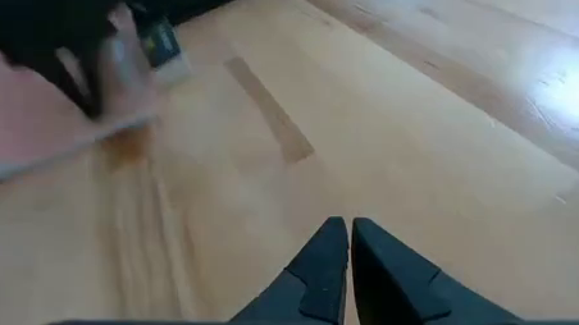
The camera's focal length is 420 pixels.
(1) How far back from the lens is the point near x=14, y=111 (cm)? Just the number.
Solution: 35.6
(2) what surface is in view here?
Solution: It's a light-toned wooden surface with visible plank or strip joins.
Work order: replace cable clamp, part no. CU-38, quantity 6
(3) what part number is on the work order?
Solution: CU-38
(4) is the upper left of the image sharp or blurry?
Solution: Blurry, looks like motion blur
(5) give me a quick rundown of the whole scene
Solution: Dark gripper fingers point up from the bottom edge over a pale wooden surface. At the upper left there's a blurred pale pink item with a light edge, and dark shapes on and beside it. The rest of the surface is mostly clear, with a bright glare spot near the right edge.
